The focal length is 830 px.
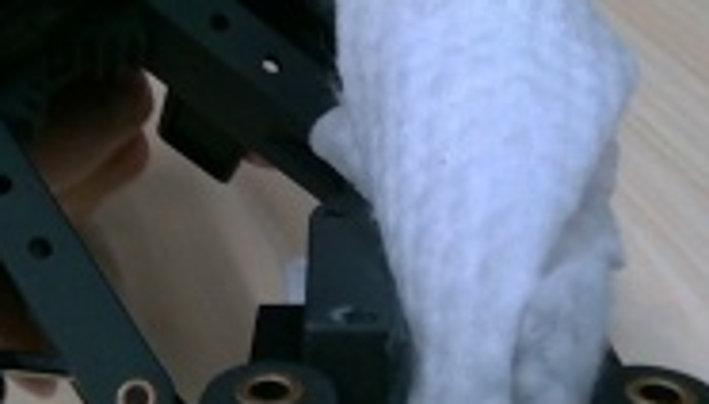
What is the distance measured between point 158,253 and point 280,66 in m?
0.097

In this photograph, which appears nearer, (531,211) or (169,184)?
(531,211)

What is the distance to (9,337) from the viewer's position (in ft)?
0.360

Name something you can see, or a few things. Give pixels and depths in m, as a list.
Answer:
- white wipe (489, 215): 0.078 m

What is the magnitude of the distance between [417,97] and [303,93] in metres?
0.046

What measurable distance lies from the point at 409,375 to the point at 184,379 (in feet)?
0.388

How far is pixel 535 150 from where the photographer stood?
3.14 inches

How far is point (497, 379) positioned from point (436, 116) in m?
0.026

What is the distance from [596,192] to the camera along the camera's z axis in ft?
0.281

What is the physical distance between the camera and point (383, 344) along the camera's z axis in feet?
0.252

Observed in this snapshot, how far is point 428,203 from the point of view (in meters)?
0.081

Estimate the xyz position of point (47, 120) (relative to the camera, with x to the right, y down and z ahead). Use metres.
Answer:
(-0.055, -0.015, 0.146)

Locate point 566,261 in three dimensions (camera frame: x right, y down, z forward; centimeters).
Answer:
(2.0, 0.6, 8.0)

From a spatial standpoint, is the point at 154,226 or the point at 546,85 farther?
the point at 154,226

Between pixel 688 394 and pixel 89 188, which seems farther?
pixel 89 188

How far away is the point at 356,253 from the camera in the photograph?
0.088 meters

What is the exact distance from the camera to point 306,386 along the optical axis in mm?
72

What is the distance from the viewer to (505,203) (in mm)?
78
